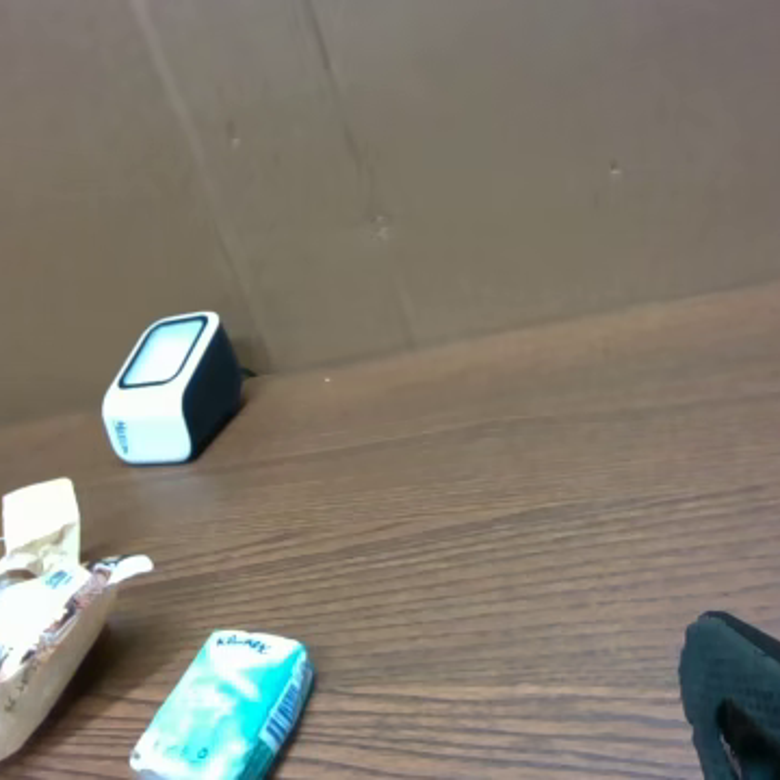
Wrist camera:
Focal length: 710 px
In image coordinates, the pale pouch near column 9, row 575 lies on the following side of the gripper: left.
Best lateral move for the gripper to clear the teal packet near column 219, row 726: right.
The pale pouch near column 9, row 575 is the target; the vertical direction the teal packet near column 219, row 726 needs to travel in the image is up.
